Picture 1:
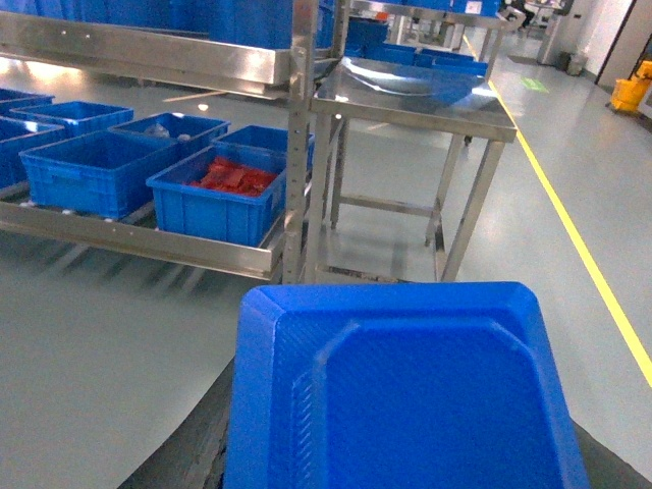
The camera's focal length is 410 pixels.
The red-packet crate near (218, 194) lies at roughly 116.4 cm from the camera.
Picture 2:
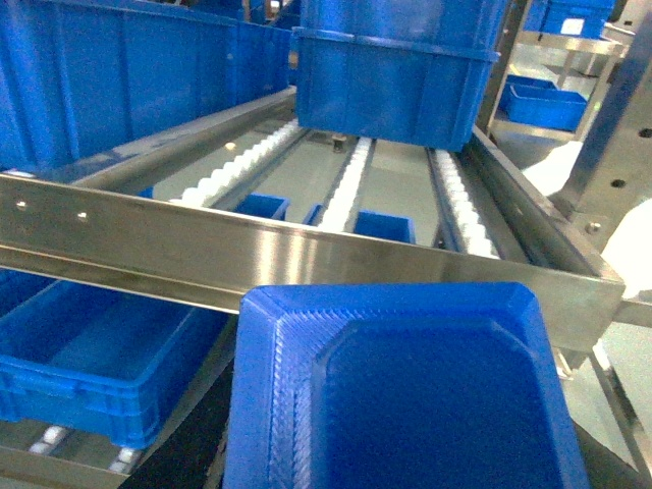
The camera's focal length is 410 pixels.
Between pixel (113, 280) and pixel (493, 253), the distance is 36.2 cm.
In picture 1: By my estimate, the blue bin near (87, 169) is 122.6 cm from the camera.
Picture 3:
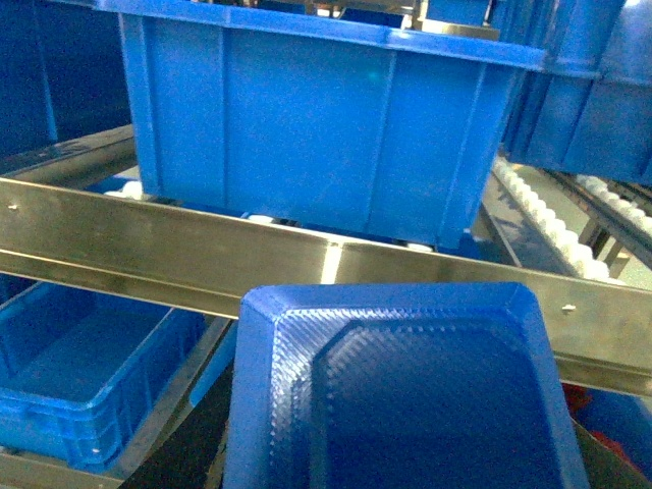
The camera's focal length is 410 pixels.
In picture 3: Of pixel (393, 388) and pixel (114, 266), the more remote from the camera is pixel (114, 266).
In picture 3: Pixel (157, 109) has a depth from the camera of 34.6 cm.
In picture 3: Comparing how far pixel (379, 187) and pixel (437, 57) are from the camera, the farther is pixel (379, 187).
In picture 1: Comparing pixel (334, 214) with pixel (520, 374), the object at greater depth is pixel (334, 214).
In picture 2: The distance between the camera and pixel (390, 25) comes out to 68.2 cm.
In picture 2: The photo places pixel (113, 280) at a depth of 37.5 cm.
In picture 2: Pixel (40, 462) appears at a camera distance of 67.2 cm.
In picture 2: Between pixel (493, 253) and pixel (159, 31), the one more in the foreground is pixel (493, 253).
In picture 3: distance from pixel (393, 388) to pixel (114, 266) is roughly 34.8 cm
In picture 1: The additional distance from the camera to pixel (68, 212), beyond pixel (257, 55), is 39.6 cm.
